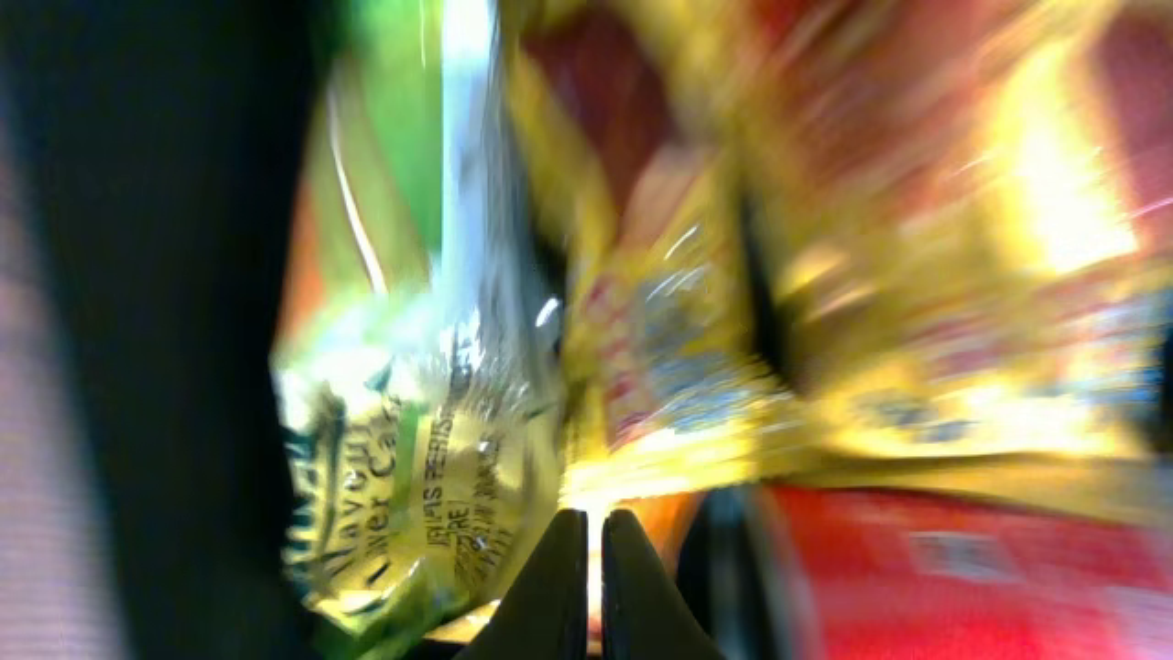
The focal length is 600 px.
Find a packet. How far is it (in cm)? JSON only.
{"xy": [422, 395], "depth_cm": 9.8}
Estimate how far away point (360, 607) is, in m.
0.104
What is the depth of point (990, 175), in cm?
10.2
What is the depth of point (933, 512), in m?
0.103
